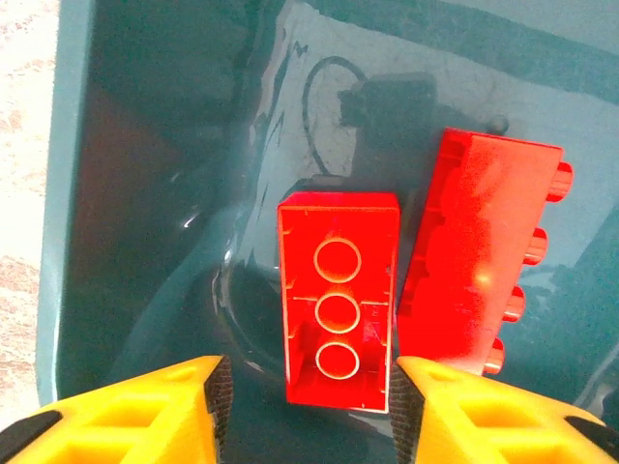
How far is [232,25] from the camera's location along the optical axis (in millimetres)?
89

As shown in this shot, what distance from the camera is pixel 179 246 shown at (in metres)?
0.105

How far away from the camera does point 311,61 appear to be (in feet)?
0.361

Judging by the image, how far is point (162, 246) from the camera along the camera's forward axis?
0.097m

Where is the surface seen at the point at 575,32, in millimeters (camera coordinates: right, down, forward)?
(70, -52, 97)

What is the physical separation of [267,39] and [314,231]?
5.5 centimetres

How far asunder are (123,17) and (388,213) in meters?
0.068

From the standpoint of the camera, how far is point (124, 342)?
9.3 cm

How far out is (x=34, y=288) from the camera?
0.159 meters

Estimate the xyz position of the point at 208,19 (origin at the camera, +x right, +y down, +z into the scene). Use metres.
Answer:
(-0.020, -0.045, 0.080)

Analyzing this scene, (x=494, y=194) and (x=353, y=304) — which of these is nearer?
(x=494, y=194)

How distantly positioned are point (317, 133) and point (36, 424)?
0.095 m

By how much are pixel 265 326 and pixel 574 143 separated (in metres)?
0.112

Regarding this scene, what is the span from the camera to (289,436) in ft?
0.408

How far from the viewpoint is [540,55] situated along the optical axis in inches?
3.94

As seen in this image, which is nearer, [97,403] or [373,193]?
[97,403]

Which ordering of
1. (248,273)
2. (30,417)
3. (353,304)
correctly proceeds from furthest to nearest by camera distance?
(248,273) > (353,304) > (30,417)

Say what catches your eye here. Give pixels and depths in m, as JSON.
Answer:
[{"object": "upturned red brick", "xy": [338, 299], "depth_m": 0.107}]
